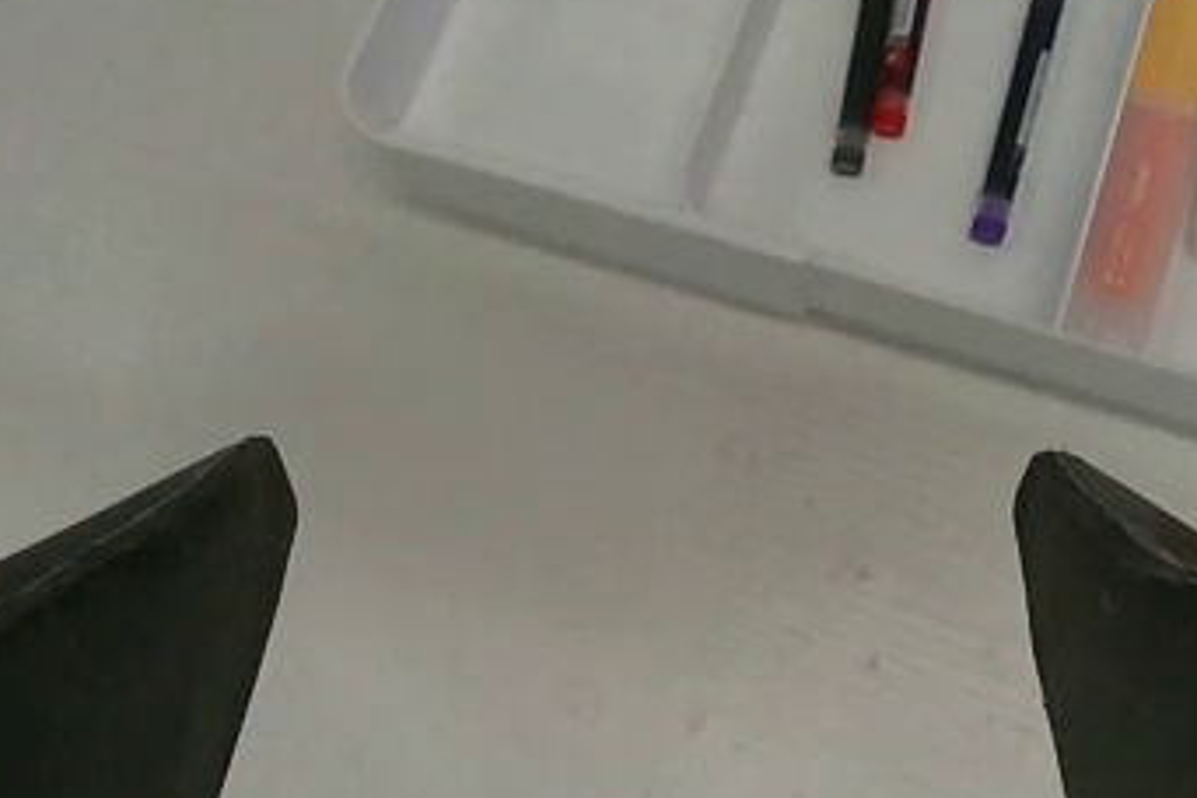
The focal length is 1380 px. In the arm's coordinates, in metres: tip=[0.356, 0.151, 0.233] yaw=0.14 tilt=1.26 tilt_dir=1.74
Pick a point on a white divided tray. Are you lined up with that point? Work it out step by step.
White divided tray: at (603, 64)
Going straight down, the gripper lands at: (749, 699)
Offset right in the picture ≈ -0.042 m
Offset up in the picture ≈ 0.182 m
Picture right, in the arm's axes = (cos(yaw), sin(yaw)) = (cos(0.14), sin(0.14)) = (0.990, 0.140)
Picture up, in the arm's axes = (-sin(yaw), cos(yaw)) = (-0.140, 0.990)
Move = offset right × picture right + offset up × picture up = -0.042 × (0.990, 0.140) + 0.182 × (-0.140, 0.990) = (-0.067, 0.174) m
Target = tip + move = (0.356, 0.151) + (-0.067, 0.174) = (0.289, 0.325) m
Distance to move = √((-0.067)² + 0.174²) = 0.186 m
Lined up (within 0.02 m)? 0.186 ≥ 0.02, so no
